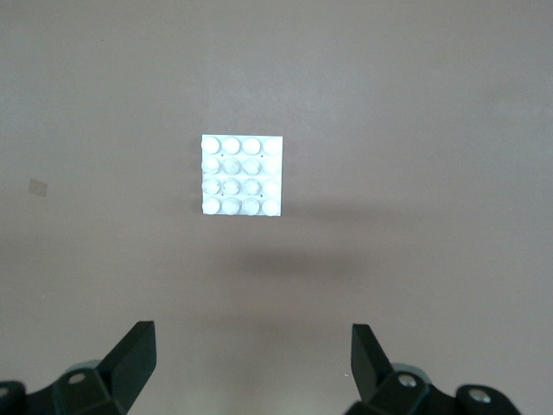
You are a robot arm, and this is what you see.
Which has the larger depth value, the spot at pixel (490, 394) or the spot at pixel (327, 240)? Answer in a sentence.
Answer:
Out of the spot at pixel (490, 394) and the spot at pixel (327, 240), the one further from the camera is the spot at pixel (327, 240).
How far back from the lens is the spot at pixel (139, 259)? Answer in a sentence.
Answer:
The distance from the camera to the spot at pixel (139, 259) is 57 cm.
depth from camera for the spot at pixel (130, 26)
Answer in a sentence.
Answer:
The spot at pixel (130, 26) appears at a camera distance of 51 cm.
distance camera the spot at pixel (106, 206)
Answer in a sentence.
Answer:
The z-distance from the camera to the spot at pixel (106, 206) is 56 cm.
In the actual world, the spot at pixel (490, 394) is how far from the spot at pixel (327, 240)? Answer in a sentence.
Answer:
The estimated distance from the spot at pixel (327, 240) to the spot at pixel (490, 394) is 46 cm.
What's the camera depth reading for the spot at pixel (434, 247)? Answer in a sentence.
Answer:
From where the picture was taken, the spot at pixel (434, 247) is about 55 cm away.
